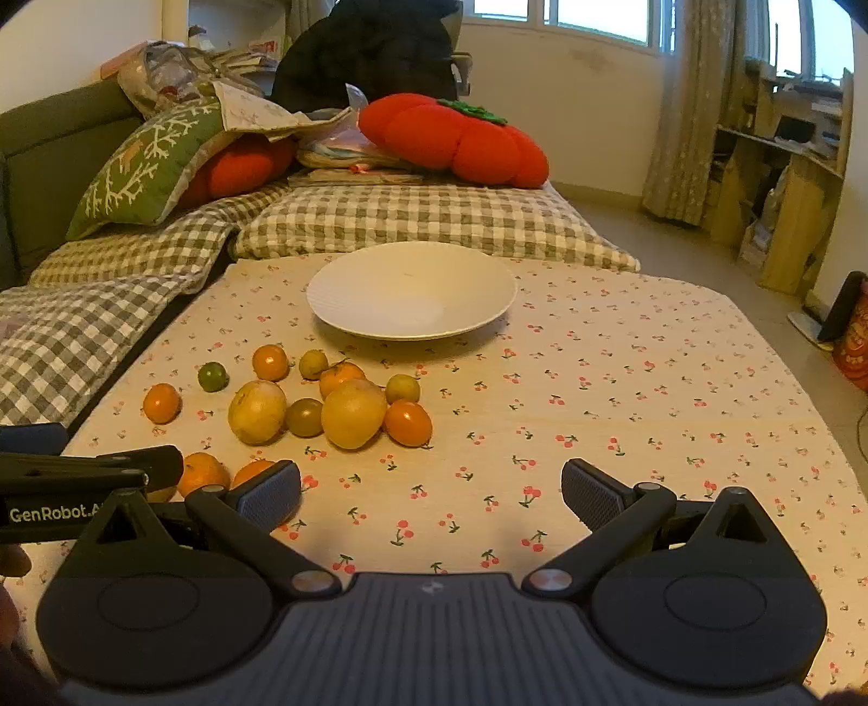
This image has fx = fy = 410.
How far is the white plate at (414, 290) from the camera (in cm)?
41.4
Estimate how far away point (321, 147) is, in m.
0.705
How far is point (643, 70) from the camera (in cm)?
164.3
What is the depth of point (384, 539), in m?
0.232
